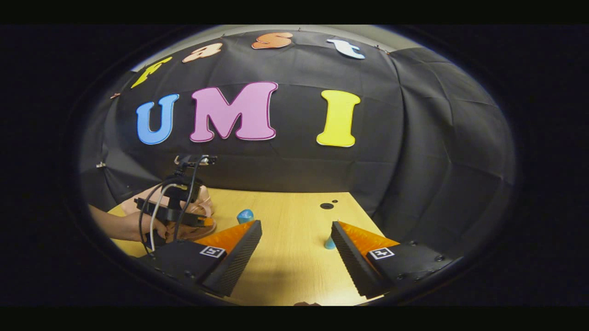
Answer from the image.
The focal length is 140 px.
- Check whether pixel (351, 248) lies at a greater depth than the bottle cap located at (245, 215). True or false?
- false
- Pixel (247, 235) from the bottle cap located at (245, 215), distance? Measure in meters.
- 0.184 m
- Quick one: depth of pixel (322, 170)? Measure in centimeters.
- 57.4 cm
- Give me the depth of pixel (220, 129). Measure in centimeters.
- 44.2 cm
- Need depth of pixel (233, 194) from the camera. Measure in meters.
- 0.580 m
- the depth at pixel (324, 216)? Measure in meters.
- 0.444 m
